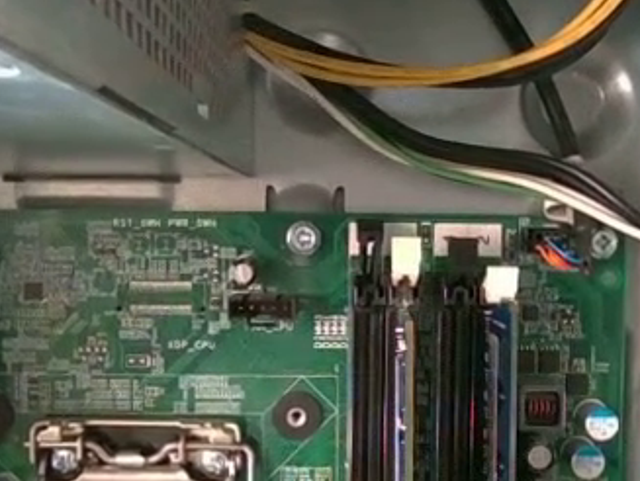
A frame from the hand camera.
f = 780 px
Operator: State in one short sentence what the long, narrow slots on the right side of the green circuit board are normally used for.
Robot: They hold memory modules and connect them to the motherboard.
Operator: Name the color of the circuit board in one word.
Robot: Green
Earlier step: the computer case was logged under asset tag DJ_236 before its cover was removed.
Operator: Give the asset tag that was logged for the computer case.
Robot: DJ_236
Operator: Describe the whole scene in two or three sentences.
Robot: The inside of a metal computer case is seen from above, with a green motherboard filling the lower part of the view. Memory slots with black and white latches stand on the right, and part of a metal CPU socket bracket shows at the bottom left. Yellow, black, white and green cables run from a perforated metal box at the top left across to the right.
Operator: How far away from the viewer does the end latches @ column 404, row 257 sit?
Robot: Maybe 17.0 cm.
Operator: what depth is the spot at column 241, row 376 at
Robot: About 18.9 cm from the camera.
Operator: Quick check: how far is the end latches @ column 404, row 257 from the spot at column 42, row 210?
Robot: About 8.8 cm.
